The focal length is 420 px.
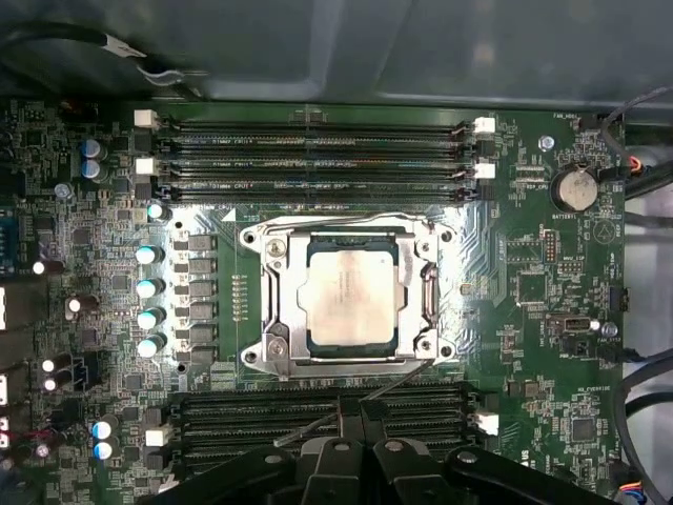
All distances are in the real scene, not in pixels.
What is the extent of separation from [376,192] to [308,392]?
0.329ft

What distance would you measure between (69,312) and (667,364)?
0.865 ft

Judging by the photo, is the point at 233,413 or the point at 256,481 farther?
the point at 233,413

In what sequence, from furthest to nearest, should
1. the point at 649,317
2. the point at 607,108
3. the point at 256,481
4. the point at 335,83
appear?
1. the point at 649,317
2. the point at 607,108
3. the point at 335,83
4. the point at 256,481

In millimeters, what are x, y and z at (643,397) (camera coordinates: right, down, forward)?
(168, 76, 225)

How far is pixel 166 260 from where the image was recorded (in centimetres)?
19.0

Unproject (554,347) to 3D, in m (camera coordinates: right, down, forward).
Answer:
(0.112, 0.046, 0.211)

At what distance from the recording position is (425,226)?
0.654 ft

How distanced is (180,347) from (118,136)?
3.94 inches

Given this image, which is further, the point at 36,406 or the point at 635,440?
the point at 635,440

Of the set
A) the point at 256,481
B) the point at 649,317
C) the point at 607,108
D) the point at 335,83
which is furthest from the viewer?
the point at 649,317

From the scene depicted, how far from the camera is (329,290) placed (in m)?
0.190

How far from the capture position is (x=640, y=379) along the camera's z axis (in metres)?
0.192

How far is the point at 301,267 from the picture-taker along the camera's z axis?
7.48 inches

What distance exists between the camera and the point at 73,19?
0.427 feet

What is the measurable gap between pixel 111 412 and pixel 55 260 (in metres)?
0.074

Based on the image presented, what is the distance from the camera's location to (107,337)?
18.9cm

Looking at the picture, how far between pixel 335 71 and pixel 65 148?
0.125 m

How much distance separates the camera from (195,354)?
0.611ft

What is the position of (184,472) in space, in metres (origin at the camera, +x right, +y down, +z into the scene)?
(-0.067, 0.097, 0.186)

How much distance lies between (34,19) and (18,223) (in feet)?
0.308

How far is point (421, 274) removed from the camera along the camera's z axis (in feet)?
0.644

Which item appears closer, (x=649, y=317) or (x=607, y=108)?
(x=607, y=108)
